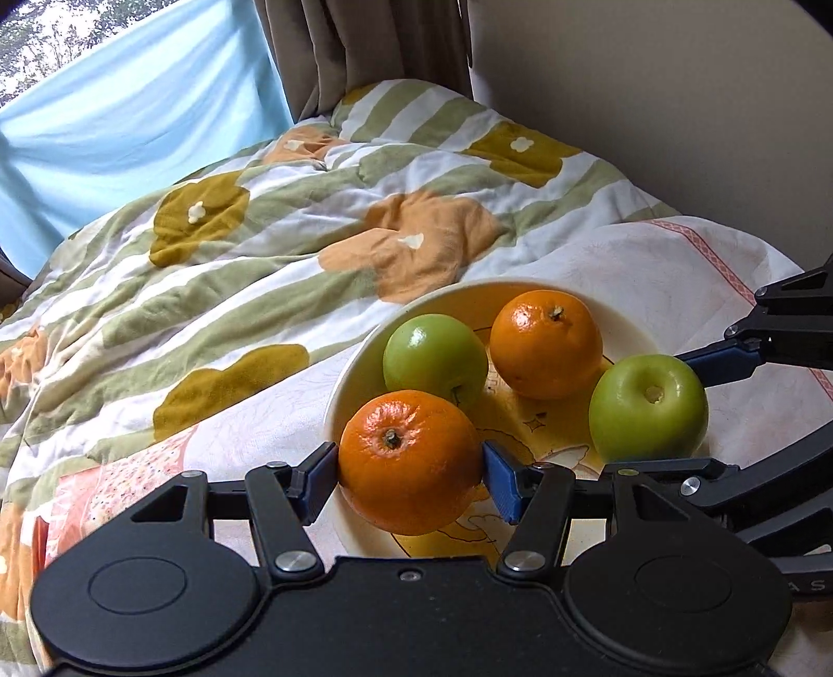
estimated depth of the orange located at x=409, y=452 = 4.9 inches
breadth of the orange located at x=409, y=452 = 2.0 inches
estimated depth of the bowl = 7.9 inches
distance from camera to the patterned quilt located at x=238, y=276 = 23.2 inches
